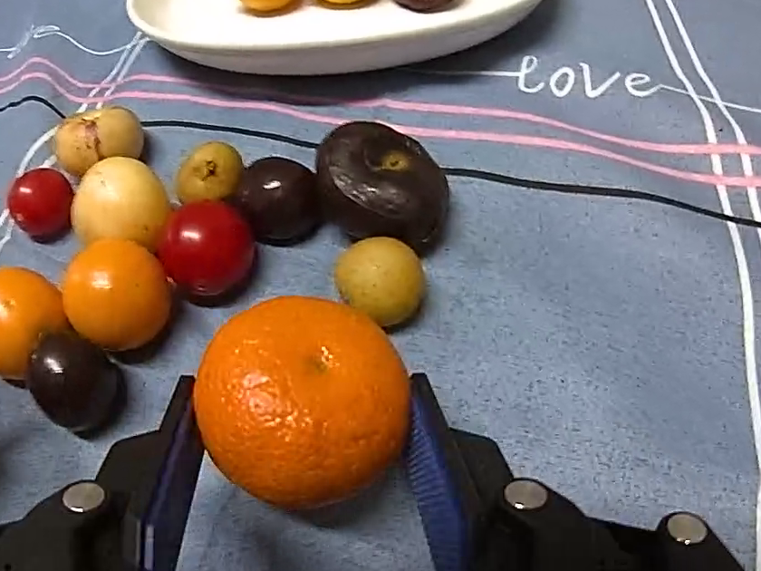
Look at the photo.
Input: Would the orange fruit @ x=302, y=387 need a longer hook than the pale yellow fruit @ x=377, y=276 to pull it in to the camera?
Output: No
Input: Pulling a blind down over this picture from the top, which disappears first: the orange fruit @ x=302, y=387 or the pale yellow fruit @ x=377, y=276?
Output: The pale yellow fruit
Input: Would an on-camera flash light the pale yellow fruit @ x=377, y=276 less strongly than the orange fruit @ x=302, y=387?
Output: Yes
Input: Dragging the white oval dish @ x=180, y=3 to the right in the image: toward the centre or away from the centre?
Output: Toward the centre
